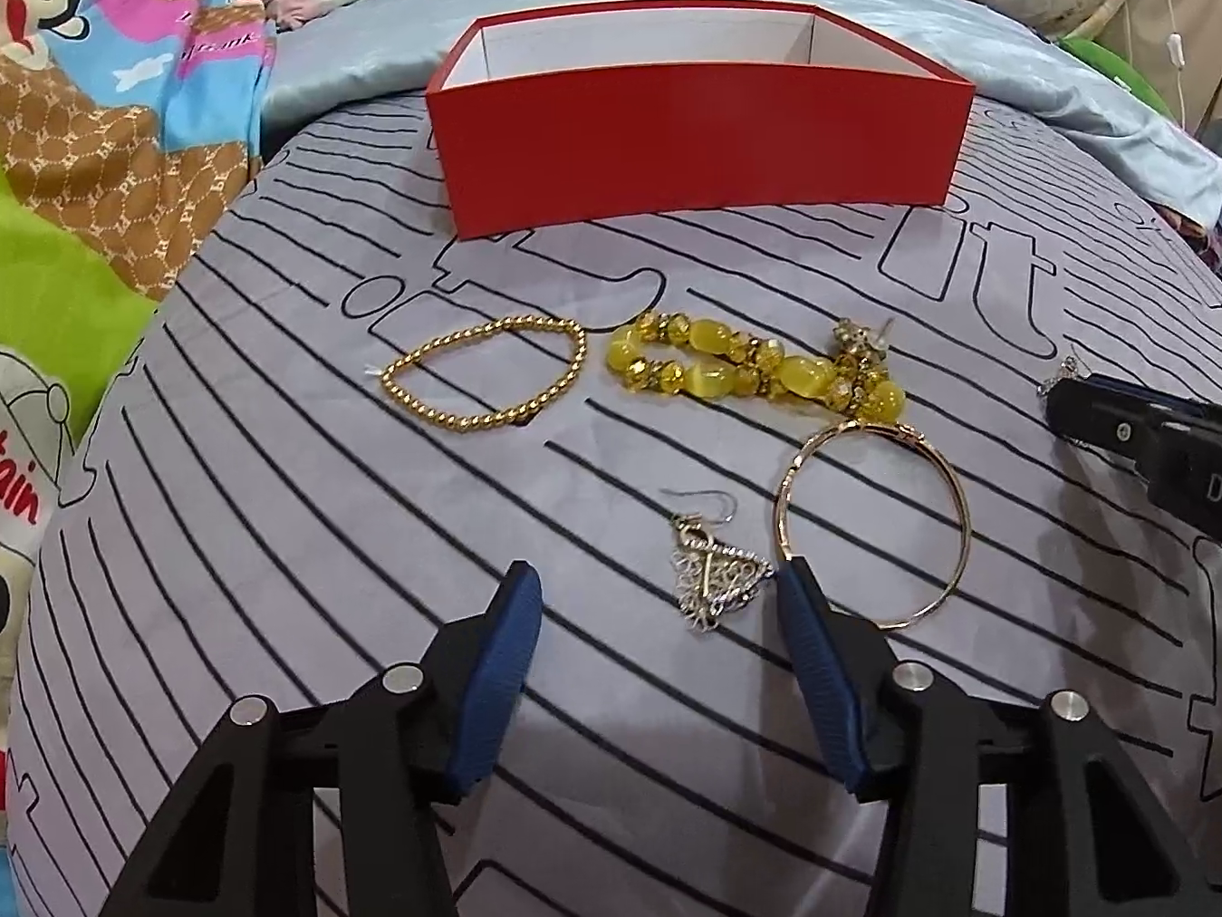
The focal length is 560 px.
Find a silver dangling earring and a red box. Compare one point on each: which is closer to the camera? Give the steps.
Silver dangling earring: at (718, 578), depth ~ 12.6 cm
Red box: at (588, 111), depth ~ 17.6 cm
Depths: 12.6 < 17.6
Answer: silver dangling earring
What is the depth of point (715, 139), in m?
0.19
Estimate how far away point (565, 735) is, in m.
0.10
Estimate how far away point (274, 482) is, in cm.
13.7
